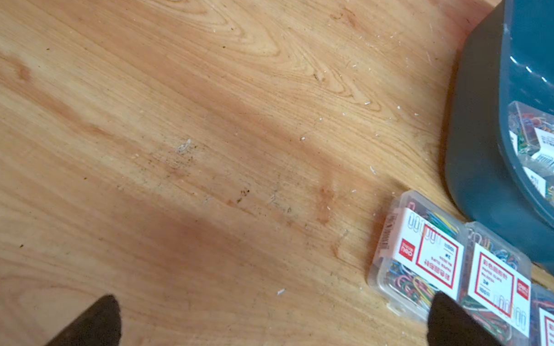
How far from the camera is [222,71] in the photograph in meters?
0.228

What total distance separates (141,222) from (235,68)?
0.124 meters

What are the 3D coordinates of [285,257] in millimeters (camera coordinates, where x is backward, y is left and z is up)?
(-202, -6, -49)

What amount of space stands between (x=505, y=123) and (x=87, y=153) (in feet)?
0.871

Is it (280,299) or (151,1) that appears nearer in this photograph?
(280,299)

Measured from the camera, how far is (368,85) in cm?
27.1

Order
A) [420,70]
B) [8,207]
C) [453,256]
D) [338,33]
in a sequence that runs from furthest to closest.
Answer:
[420,70] > [338,33] > [453,256] > [8,207]

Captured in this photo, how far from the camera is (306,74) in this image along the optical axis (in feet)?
0.829

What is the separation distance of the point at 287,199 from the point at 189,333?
0.092 meters

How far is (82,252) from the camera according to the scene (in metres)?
0.168

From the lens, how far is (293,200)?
0.215 metres

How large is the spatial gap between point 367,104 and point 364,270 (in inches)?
5.04

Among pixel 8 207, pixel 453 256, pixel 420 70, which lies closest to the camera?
pixel 8 207

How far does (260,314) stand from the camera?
18.7cm

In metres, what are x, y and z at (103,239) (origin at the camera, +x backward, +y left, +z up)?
(-0.173, 0.096, -0.033)

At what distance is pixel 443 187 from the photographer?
0.857 ft

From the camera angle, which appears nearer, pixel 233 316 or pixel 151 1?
pixel 233 316

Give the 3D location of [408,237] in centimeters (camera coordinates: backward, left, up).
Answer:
(-20.5, -8.5, -3.8)

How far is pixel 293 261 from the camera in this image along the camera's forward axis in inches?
7.97

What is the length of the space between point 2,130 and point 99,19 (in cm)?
9.3

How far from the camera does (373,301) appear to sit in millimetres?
211

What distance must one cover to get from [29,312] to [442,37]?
40.5 centimetres

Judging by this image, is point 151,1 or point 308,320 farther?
point 151,1
